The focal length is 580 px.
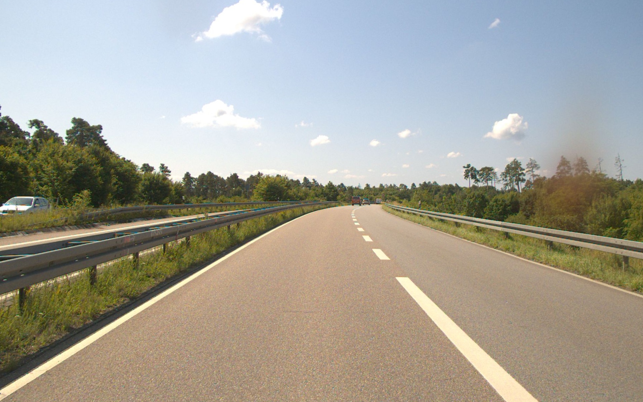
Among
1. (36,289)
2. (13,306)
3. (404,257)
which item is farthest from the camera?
(404,257)

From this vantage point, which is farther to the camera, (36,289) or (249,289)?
(249,289)

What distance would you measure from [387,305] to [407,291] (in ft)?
4.47

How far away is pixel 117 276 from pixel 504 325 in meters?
6.21

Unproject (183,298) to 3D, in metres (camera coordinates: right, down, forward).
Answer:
(-2.06, 1.38, 8.67)

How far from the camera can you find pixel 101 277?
27.8 ft

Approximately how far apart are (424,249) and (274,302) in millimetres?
9712

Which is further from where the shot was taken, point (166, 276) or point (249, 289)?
point (166, 276)

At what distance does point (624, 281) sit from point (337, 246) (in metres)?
8.81

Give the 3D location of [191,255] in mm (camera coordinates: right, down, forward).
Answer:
(-2845, 1143, 12707)

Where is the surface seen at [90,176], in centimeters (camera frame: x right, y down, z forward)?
(-2473, -245, 6205)

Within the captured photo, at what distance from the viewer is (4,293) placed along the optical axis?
18.2ft

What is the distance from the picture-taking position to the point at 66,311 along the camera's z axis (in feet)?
22.7

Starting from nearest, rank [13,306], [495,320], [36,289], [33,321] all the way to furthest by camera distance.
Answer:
[13,306], [33,321], [36,289], [495,320]

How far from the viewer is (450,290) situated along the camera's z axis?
31.9 feet

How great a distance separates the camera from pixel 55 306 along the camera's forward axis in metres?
6.76

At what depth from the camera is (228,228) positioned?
1864cm

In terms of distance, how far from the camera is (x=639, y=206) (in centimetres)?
6142

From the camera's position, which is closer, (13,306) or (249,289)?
(13,306)

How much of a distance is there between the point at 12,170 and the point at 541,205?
64303 mm

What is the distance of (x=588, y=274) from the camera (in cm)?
1195

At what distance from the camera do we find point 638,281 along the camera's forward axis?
10097 millimetres

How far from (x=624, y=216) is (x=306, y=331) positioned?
246ft
